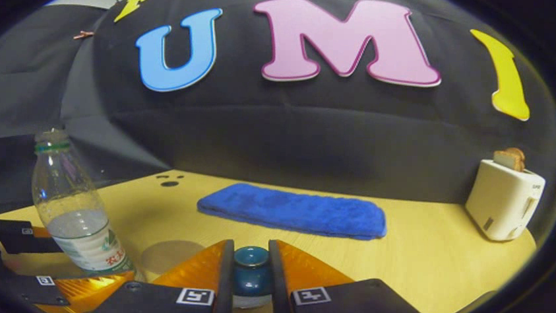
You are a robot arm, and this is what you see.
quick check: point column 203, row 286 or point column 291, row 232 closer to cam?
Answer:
point column 203, row 286
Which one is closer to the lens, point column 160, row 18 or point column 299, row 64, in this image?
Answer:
point column 299, row 64
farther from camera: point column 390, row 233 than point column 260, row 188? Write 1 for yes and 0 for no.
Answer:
0
